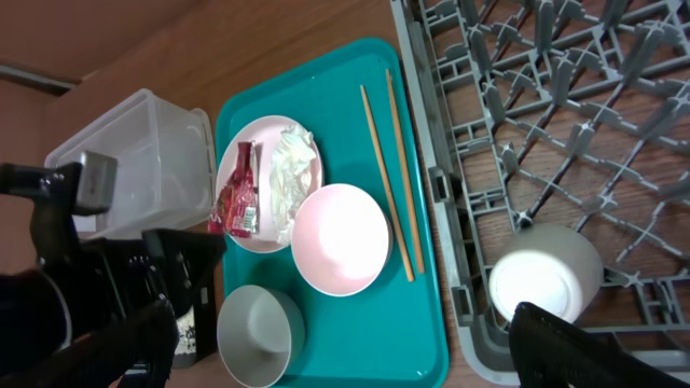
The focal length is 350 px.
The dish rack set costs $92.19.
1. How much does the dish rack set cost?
The dish rack set costs $92.19.
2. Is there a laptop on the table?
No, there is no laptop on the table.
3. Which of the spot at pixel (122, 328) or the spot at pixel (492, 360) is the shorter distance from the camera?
spot at pixel (122, 328)
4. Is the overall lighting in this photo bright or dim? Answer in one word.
Dim
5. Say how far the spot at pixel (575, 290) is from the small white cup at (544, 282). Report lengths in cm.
1.7
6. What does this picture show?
A black robot gripper is above a wooden table holding a teal tray with dishes and two thin sticks, a clear plastic container, and a grey dish rack with a cup in it.
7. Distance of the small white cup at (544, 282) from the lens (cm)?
22.5
